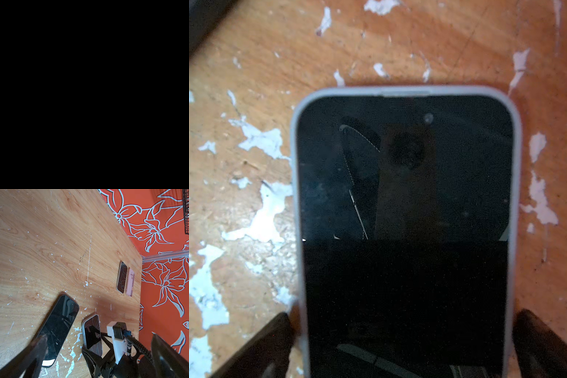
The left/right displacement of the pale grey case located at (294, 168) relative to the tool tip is 3.5 cm left.
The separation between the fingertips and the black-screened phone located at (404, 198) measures 4.7 cm.
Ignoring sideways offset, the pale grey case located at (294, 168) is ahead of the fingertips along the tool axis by 1.4 cm.
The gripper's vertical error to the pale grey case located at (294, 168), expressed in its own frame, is 5.5 cm up.
